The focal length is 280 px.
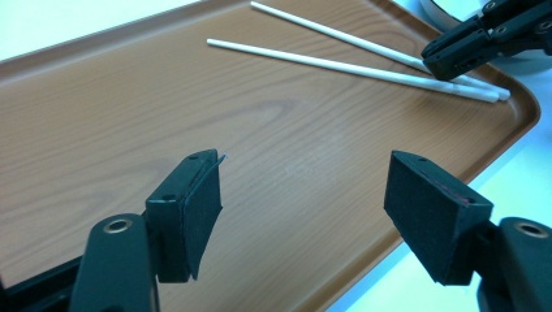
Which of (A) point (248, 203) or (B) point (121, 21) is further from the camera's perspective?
(B) point (121, 21)

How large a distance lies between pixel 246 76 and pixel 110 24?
14.4 cm

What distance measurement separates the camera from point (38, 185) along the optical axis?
0.559 feet

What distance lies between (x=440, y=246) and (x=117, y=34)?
0.906 ft

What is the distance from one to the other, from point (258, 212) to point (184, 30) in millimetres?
188

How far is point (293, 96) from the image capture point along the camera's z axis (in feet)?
0.725

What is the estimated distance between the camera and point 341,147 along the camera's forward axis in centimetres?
19.8

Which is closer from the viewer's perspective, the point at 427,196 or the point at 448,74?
the point at 427,196

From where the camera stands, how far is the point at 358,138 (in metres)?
0.204

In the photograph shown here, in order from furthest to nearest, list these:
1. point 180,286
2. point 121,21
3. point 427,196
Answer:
1. point 121,21
2. point 180,286
3. point 427,196

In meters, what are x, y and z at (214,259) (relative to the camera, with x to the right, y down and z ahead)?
(-0.033, 0.057, 0.154)

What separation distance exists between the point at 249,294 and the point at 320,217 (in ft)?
0.194

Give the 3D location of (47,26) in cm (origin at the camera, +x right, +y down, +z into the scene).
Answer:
(-20.3, -11.5, 25.0)

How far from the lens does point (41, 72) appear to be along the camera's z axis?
0.220 meters

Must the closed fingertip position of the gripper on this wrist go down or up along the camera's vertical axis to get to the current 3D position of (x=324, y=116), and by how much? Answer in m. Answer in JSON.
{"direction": "up", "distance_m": 0.036}

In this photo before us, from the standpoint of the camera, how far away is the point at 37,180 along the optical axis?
0.172 meters

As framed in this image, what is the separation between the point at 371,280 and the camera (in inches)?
6.08

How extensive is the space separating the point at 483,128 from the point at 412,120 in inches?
2.22

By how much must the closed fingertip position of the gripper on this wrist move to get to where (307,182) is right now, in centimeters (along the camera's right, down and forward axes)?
(1.1, 1.1, 7.0)

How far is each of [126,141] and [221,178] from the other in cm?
7.2

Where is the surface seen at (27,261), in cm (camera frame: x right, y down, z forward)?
(-13.0, 5.6, 14.8)

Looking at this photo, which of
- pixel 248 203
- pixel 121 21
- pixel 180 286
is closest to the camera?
pixel 180 286

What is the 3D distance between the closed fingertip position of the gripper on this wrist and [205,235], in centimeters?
4.5

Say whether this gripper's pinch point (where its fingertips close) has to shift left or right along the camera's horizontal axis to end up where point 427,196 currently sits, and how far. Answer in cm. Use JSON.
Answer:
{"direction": "right", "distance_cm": 3.2}

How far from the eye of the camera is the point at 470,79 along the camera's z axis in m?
0.236

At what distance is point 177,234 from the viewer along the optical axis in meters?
0.070

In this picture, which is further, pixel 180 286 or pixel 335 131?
pixel 335 131
